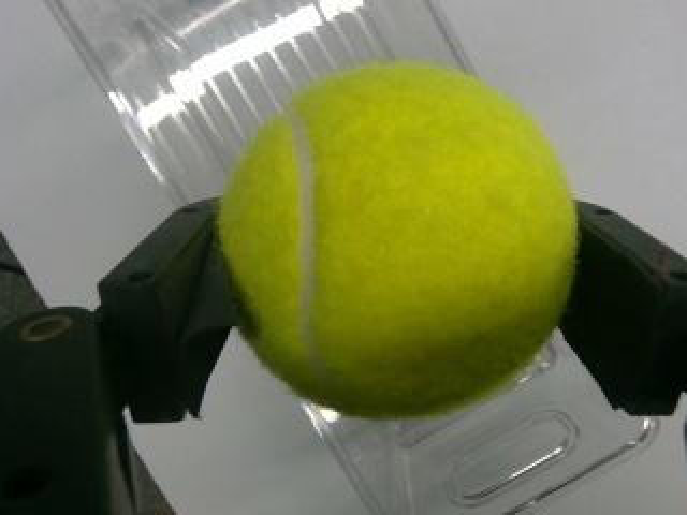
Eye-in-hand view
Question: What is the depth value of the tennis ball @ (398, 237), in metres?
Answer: 0.060m

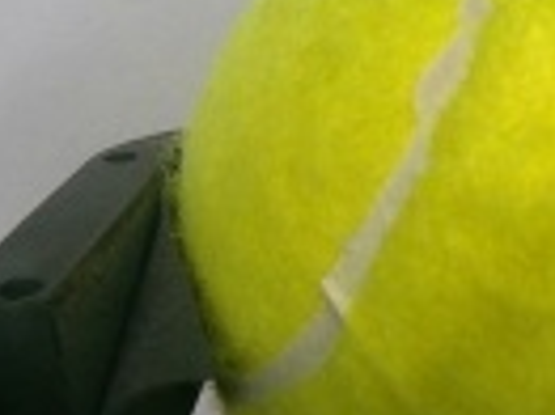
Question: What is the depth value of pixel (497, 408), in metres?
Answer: 0.069m

